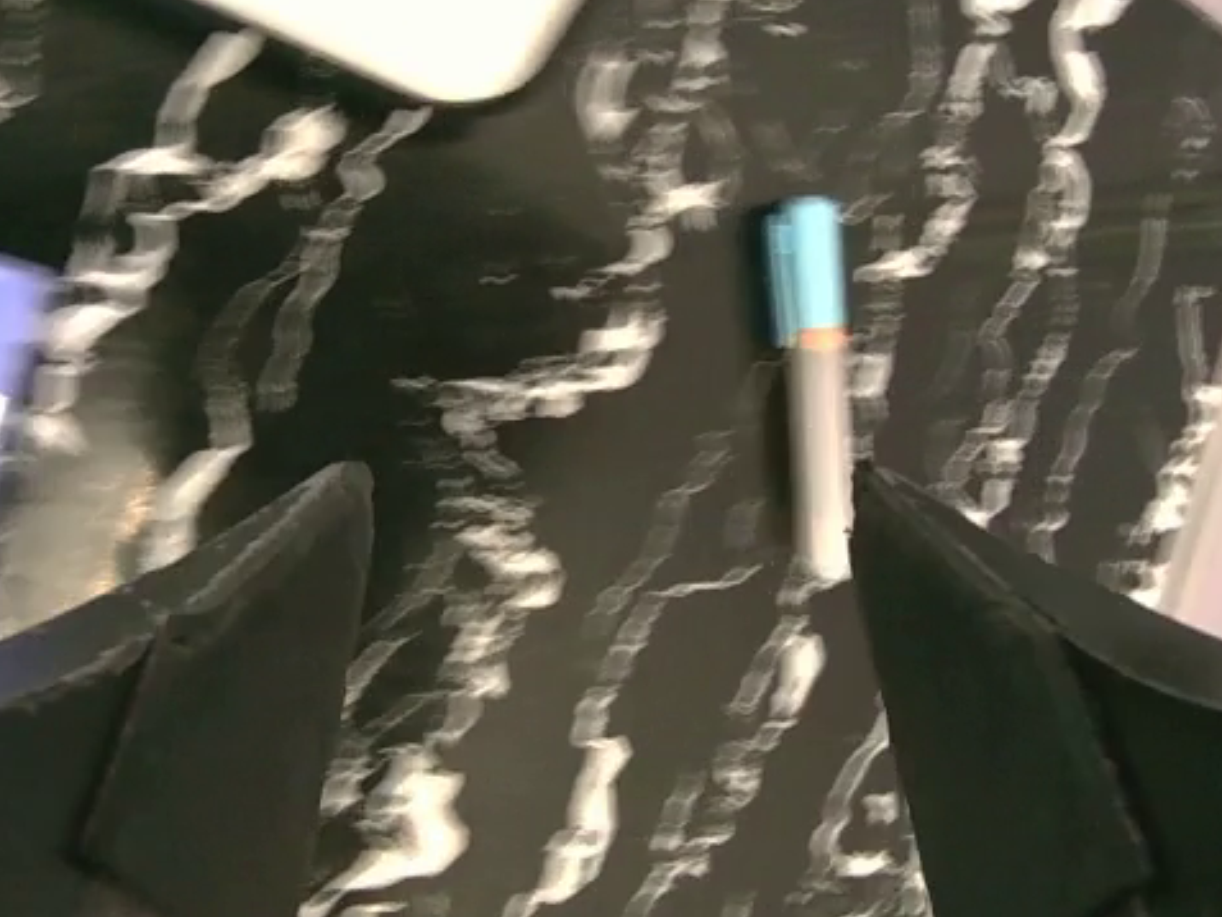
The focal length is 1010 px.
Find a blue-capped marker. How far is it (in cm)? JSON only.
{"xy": [803, 231], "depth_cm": 31.5}
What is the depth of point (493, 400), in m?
0.288
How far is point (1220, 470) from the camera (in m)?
0.406
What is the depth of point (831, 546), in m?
0.329
